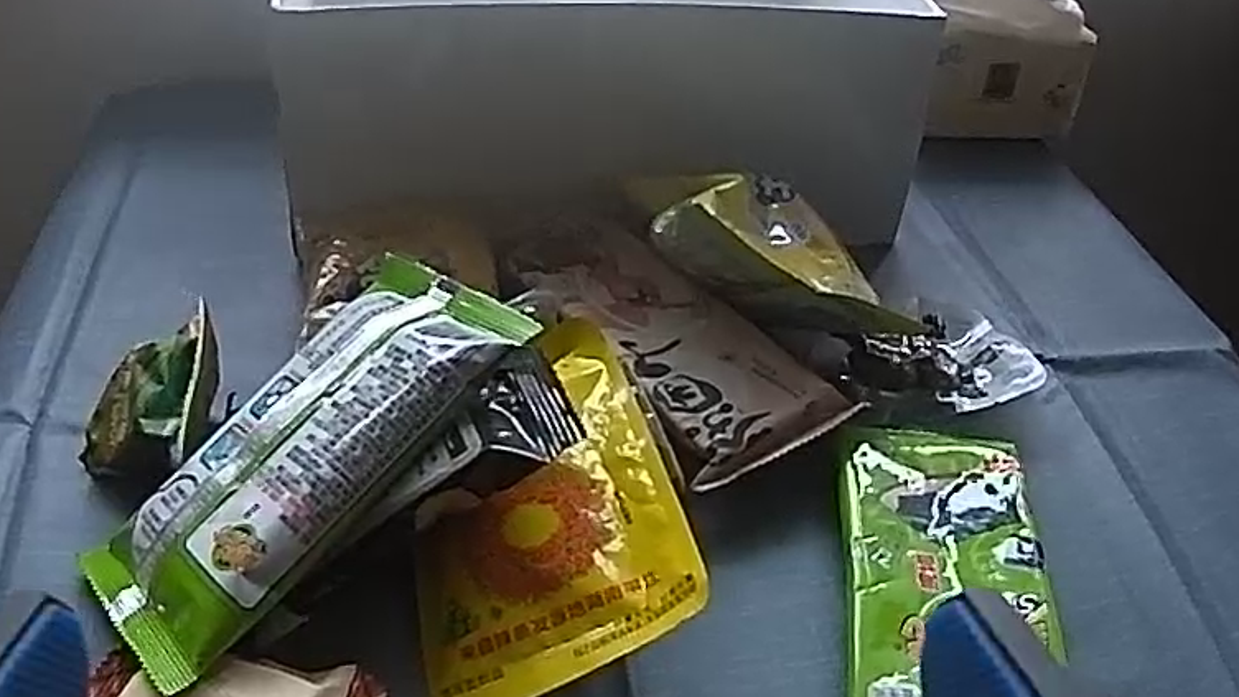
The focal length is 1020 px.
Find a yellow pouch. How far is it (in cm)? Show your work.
Location: (562, 574)
Opposite edges: (419, 566), (663, 459)
Size in pixels = sqrt((663 - 419)^2 + (566 - 459)^2) = 266 px
Real size ≈ 8.1 cm
Depth = focal length * real size / size in pixels = 1020 * 8.1 / 266 = 31.1 cm
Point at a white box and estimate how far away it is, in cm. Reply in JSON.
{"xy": [470, 38], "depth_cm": 39.0}
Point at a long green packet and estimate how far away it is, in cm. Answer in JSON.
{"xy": [261, 506], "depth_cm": 27.7}
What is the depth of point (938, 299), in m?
0.436
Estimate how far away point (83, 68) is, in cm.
58.3
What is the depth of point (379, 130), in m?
0.410
